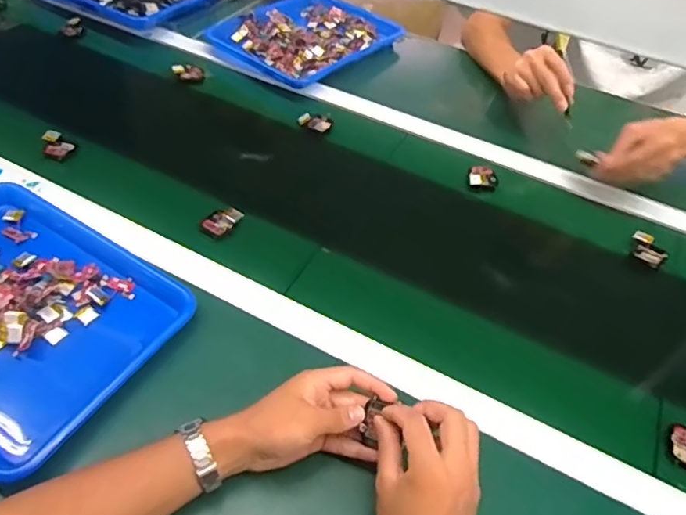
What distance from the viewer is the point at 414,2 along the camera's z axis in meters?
2.184

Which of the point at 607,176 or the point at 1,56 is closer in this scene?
the point at 607,176

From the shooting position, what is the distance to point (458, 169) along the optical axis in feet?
2.676

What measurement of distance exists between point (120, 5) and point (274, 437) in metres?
0.874

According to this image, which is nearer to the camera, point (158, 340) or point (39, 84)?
point (158, 340)

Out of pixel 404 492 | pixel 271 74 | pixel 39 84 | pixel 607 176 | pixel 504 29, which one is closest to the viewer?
pixel 404 492

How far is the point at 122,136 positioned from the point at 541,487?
1717mm

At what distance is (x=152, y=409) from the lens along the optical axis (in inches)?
21.35

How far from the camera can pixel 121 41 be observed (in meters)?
0.990

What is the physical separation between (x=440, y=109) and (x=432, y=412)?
0.651 meters

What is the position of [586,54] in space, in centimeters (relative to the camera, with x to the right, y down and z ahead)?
(44.6, -37.5, 106.8)

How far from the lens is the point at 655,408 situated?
1.925 ft

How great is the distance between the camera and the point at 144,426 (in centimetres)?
53.6

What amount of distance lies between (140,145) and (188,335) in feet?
4.956

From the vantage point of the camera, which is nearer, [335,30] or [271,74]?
[271,74]

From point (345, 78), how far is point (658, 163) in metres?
0.502

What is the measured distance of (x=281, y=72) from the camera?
90.8cm

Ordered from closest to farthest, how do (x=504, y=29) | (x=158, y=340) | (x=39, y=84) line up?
(x=158, y=340) < (x=504, y=29) < (x=39, y=84)

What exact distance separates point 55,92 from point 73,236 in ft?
3.730

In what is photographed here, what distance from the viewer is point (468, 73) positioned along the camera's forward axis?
103.2cm

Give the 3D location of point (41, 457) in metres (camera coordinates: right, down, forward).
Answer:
(-0.257, 0.170, 0.451)

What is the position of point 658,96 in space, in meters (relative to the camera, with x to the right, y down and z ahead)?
(0.578, -0.296, 1.077)

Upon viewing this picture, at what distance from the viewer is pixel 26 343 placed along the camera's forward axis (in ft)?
1.747
